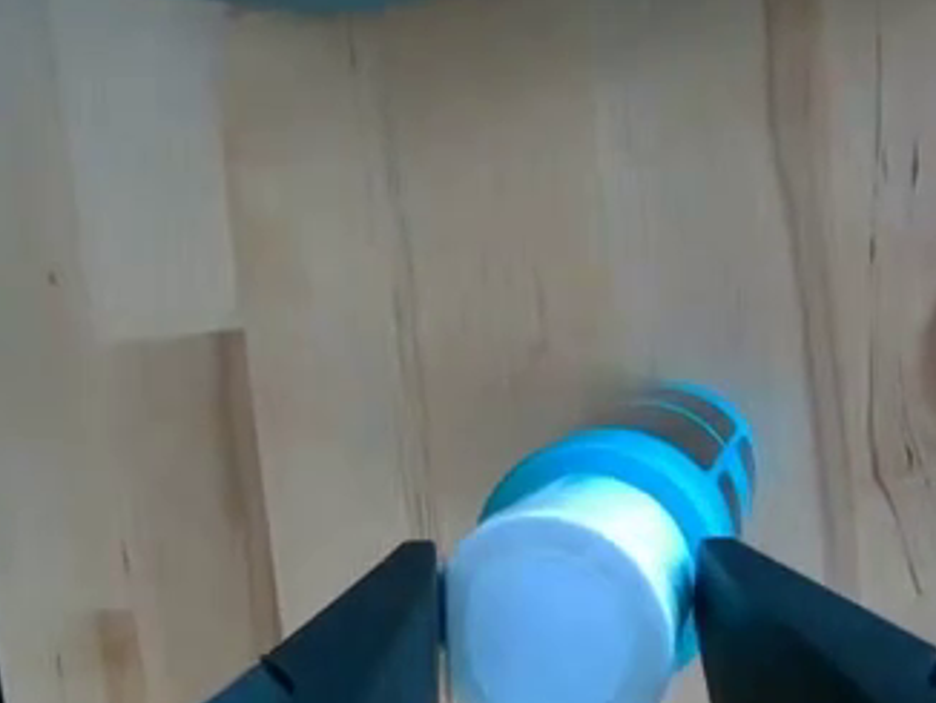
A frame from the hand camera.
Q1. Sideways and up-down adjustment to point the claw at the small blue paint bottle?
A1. left: 0.1 in and up: 0.3 in

